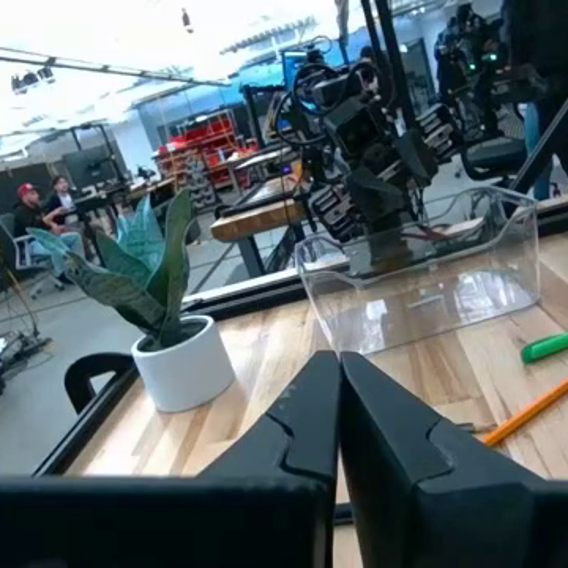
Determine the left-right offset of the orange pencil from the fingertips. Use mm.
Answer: right by 186
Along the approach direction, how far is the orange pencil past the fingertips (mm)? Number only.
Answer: 242
